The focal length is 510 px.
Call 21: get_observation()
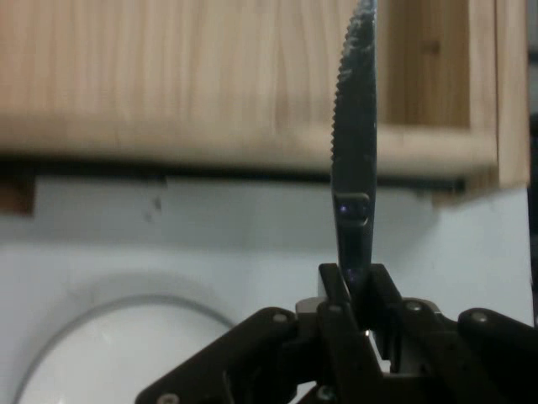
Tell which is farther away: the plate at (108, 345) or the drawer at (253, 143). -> The plate sits farther back.
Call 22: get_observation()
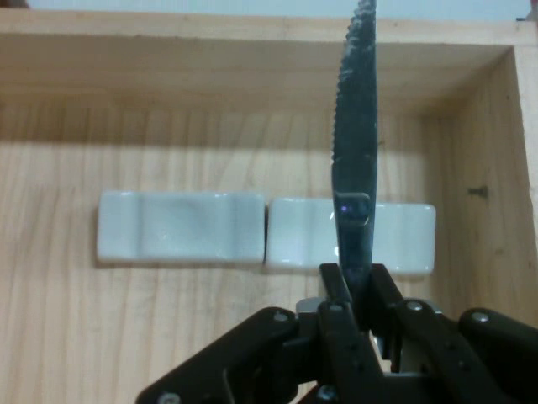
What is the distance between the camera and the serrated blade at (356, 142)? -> Depth: 6.6 inches.
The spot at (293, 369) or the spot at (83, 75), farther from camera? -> The more distant is the spot at (83, 75).
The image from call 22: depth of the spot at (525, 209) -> I'd say 10.6 inches.
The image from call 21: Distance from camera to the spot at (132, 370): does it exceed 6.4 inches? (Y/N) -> Y.
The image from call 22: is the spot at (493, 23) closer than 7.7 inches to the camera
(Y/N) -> N.
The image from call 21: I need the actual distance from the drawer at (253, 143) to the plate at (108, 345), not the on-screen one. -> Best guess: 7.0 inches.
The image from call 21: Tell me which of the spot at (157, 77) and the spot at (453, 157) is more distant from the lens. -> That would be the spot at (157, 77).
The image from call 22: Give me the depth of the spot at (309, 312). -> Approximately 5.7 inches.
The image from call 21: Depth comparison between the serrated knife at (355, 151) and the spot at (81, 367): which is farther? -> The spot at (81, 367) is farther.
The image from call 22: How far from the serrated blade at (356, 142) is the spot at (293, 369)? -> About 3.0 inches apart.
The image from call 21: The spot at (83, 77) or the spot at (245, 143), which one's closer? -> The spot at (245, 143) is nearer.
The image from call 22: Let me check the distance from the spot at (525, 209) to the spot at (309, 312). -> roughly 6.9 inches
